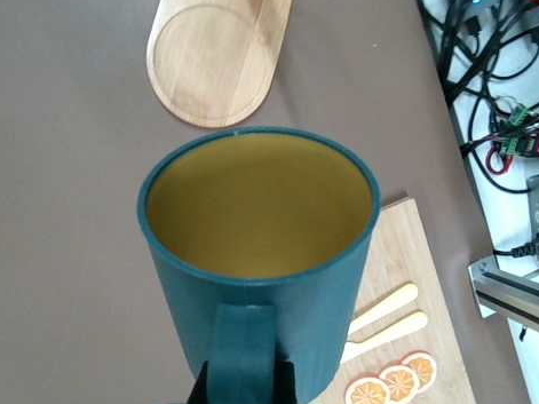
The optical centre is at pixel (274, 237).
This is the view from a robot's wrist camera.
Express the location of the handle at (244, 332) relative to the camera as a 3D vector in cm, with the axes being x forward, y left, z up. (13.2, 0.9, -2.8)
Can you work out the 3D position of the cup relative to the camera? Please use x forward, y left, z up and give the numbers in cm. (21.1, 0.9, 1.0)
